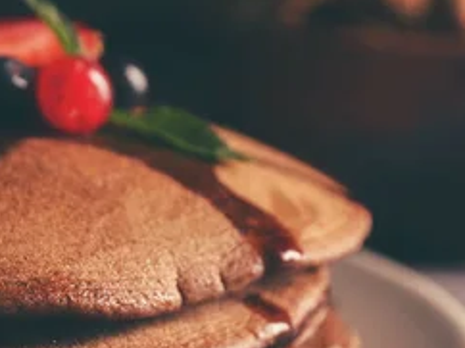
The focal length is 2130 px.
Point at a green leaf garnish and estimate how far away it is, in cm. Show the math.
Pixel: (177, 131)
Endpoints: (112, 112), (246, 156)
Apparent size = √((246 - 112)² + (156 - 112)²) = 141 px
Real size ≈ 2.4 cm
Distance = focal length × real size / apparent size = 2130 × 2.4 / 141 = 36.3 cm
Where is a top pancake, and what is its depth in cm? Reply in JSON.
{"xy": [12, 223], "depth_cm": 33.0}
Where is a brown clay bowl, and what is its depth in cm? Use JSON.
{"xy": [450, 125], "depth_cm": 46.7}
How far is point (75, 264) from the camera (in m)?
0.32
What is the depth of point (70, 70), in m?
0.35
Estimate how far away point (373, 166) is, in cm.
47.5
